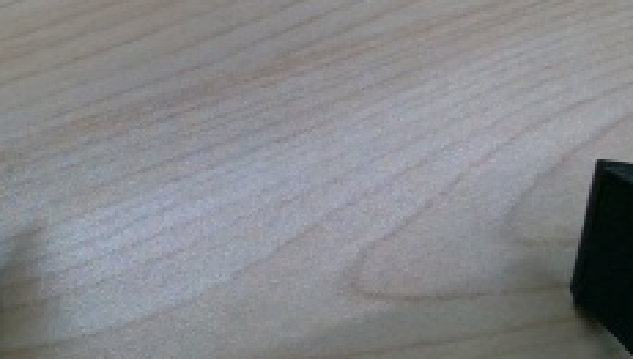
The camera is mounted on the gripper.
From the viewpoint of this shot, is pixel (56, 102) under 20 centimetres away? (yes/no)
Yes.

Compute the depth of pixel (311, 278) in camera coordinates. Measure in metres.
0.100 metres.

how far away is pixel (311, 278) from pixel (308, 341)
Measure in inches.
0.4 inches.

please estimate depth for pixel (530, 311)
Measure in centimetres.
10.3 centimetres.

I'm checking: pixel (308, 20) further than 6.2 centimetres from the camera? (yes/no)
Yes.

